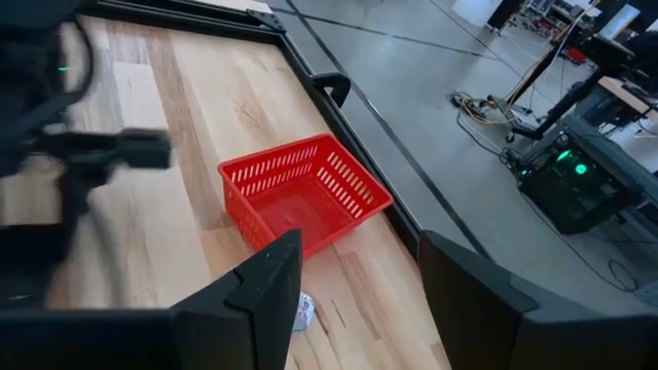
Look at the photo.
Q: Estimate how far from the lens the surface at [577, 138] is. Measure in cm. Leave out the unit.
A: 234.1
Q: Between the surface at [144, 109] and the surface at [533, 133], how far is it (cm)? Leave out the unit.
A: 335.8
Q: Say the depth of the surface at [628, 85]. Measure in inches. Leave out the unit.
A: 88.4
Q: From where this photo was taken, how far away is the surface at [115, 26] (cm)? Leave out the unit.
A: 46.8
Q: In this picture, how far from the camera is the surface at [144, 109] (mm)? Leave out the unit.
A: 385
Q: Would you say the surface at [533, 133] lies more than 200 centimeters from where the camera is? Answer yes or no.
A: Yes
